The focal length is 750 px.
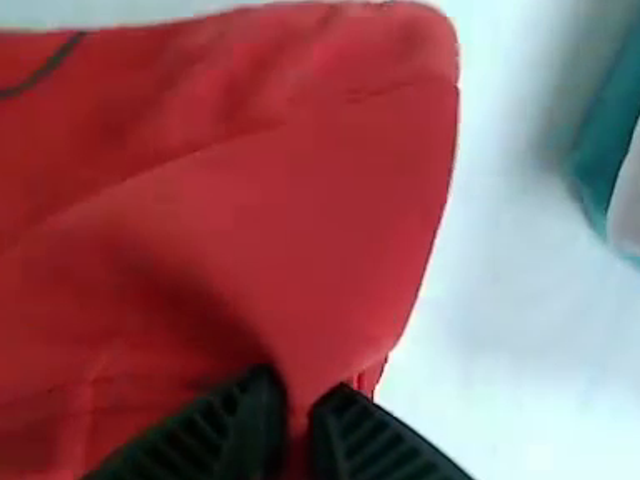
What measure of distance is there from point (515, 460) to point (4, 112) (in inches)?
8.22

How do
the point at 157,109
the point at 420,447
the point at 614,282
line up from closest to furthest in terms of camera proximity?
1. the point at 420,447
2. the point at 157,109
3. the point at 614,282

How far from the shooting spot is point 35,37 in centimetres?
23.0

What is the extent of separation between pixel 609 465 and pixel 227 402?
0.202m

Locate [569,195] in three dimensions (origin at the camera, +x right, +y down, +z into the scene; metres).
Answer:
(0.086, -0.015, 0.263)

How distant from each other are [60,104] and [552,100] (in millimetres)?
158

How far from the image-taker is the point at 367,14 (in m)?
0.216

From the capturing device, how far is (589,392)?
273mm

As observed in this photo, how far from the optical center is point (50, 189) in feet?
0.712

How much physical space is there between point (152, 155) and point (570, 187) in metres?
0.143

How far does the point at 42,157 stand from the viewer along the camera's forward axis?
0.220 metres

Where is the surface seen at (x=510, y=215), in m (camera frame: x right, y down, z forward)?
(0.066, -0.008, 0.263)

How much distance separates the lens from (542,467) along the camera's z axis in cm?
27.6

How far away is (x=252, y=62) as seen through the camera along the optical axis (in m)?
0.213

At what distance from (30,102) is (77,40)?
2.4 centimetres

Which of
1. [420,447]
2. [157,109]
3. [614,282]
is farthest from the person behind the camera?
[614,282]

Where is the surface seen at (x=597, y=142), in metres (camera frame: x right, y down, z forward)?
(0.089, -0.031, 0.247)

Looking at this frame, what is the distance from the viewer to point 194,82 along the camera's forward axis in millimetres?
213

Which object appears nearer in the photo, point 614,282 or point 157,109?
point 157,109

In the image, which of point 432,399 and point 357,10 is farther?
point 432,399

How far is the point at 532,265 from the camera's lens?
266 millimetres

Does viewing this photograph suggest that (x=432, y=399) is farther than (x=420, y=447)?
Yes

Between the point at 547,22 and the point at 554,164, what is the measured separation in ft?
0.152
